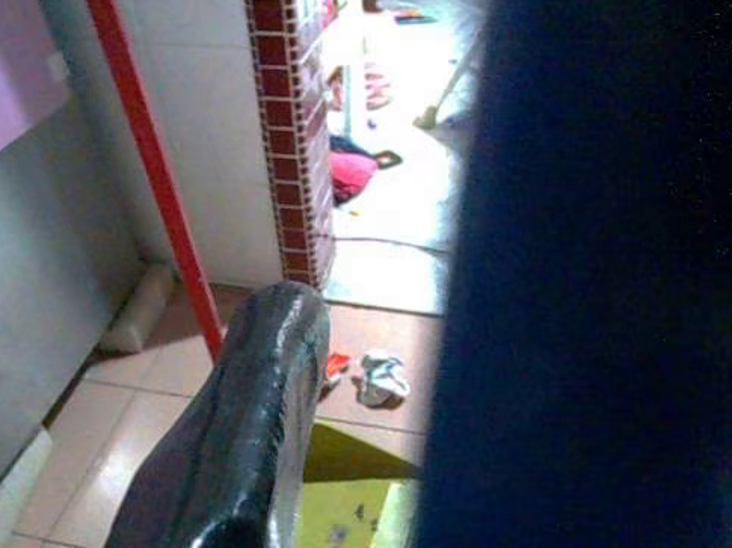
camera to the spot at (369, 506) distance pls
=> around 89.8 cm
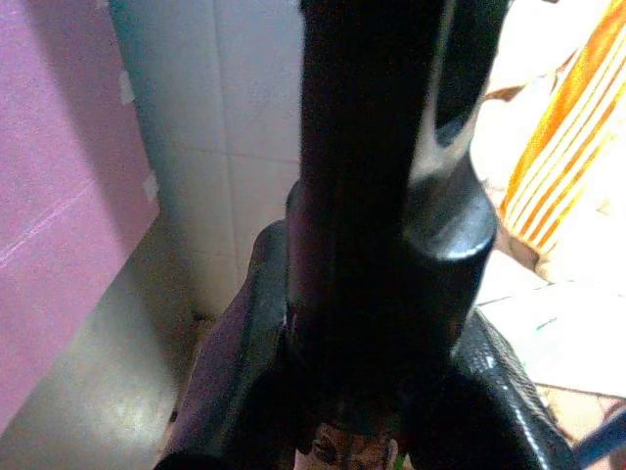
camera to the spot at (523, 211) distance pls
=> around 119.0 cm
